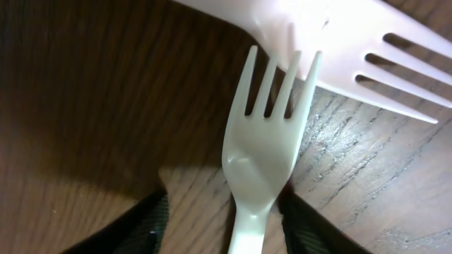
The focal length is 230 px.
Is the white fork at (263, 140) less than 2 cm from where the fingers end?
Nope.

